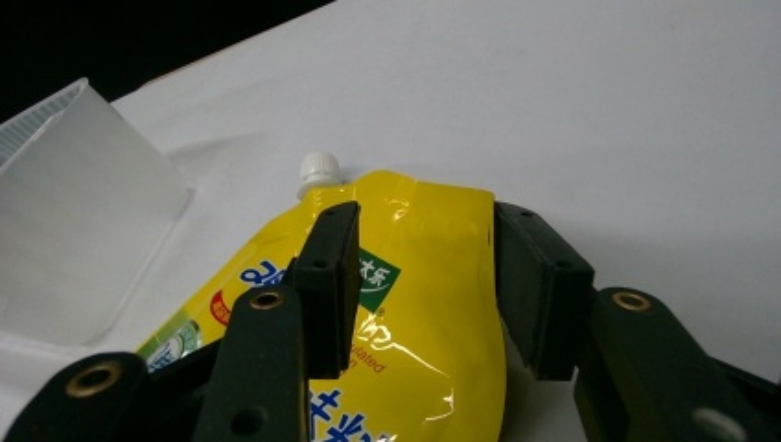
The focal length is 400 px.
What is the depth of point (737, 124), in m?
0.131
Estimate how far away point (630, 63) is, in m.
0.167
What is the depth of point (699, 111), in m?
0.140
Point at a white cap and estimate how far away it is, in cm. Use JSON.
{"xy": [321, 170], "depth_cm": 20.0}
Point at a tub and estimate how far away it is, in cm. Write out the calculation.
Pixel: (74, 210)
Edge pixels: (96, 93), (96, 341)
Size in the image = 341 − 93 = 248 px
True size ≈ 14.6 cm
Depth = focal length × true size / size in the image = 400 × 14.6 / 248 = 23.5 cm
